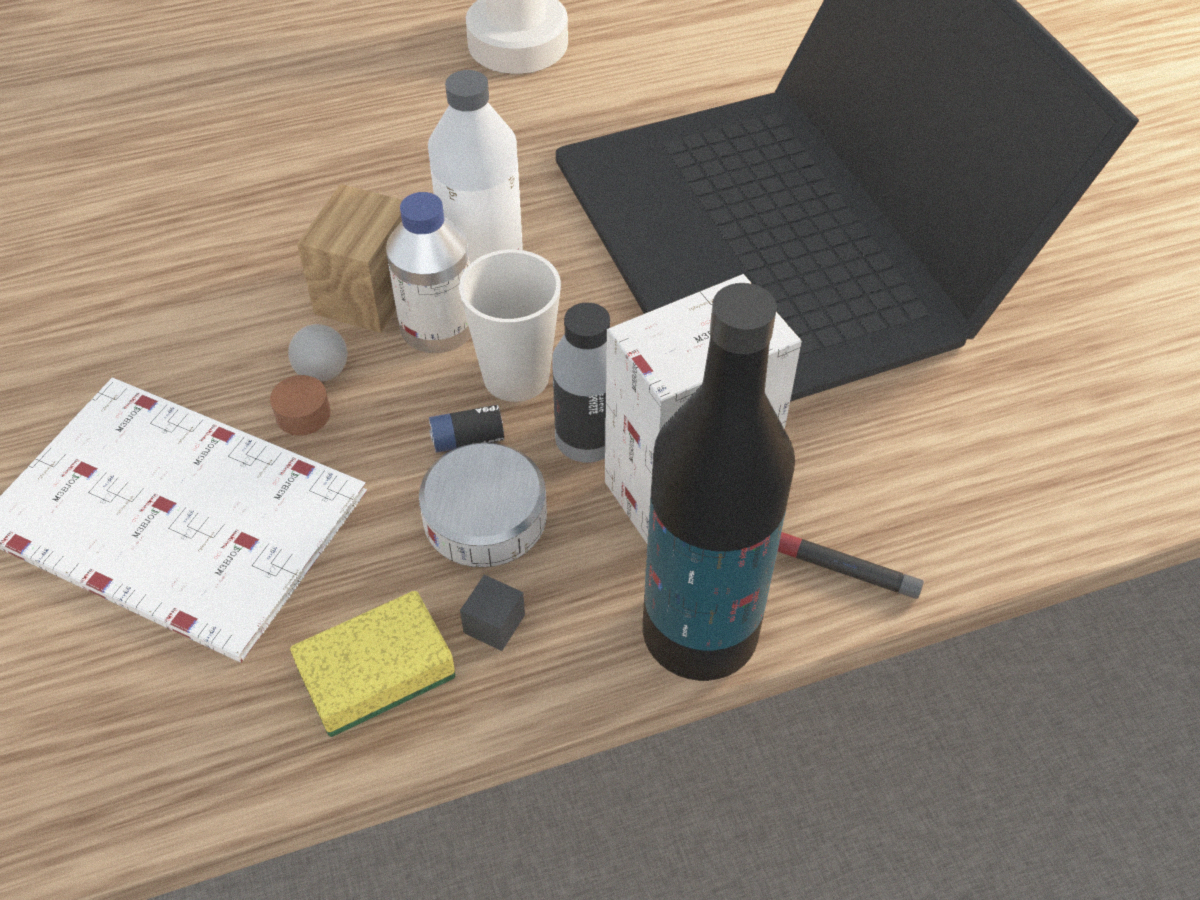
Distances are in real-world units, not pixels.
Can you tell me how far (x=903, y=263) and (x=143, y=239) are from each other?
61.8cm

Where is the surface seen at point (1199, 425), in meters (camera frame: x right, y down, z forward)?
(0.440, -0.018, 0.941)

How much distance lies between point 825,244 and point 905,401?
16.1 cm

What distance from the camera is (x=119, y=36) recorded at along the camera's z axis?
122.3cm

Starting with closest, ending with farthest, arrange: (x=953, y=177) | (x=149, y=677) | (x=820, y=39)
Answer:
(x=149, y=677) < (x=953, y=177) < (x=820, y=39)

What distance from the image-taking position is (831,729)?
161.4 centimetres

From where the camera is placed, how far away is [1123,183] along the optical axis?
1.103 metres

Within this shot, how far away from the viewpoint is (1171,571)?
5.772ft

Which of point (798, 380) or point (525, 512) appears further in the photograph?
point (798, 380)

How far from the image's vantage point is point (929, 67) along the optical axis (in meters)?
1.000

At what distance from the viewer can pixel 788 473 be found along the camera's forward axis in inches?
26.58

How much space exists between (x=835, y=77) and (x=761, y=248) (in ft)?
0.586

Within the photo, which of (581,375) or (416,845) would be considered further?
(416,845)

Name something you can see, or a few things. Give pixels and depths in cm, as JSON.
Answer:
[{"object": "bottle", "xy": [581, 383], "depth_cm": 84.9}, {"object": "marker", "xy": [850, 565], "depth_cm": 85.1}]

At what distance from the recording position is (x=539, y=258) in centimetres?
90.5

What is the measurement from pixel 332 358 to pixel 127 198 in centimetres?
29.2

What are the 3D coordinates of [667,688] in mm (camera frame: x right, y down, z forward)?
(43, 150, 809)

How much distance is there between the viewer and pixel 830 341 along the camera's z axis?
0.972 m
